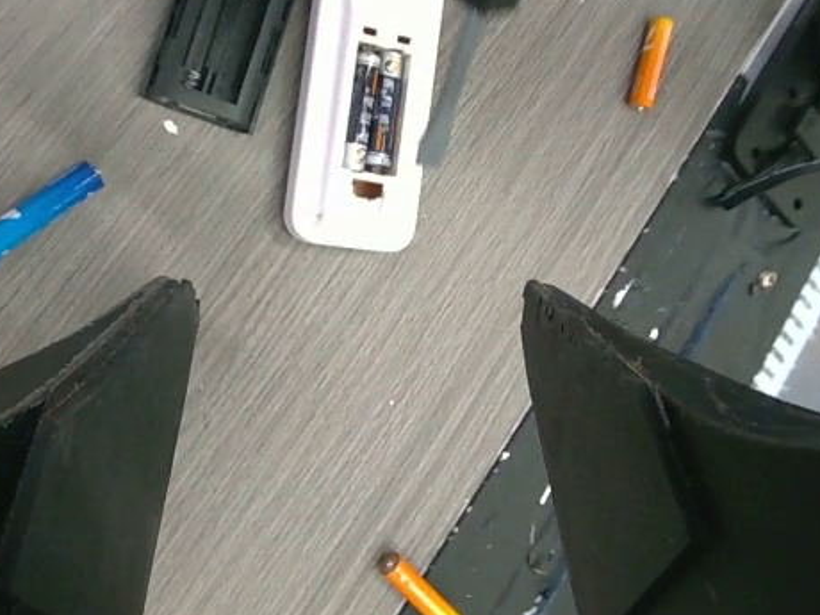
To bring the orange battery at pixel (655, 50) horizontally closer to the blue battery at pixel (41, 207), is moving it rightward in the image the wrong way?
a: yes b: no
a: yes

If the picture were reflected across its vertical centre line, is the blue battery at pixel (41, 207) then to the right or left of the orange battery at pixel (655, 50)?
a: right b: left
a: right

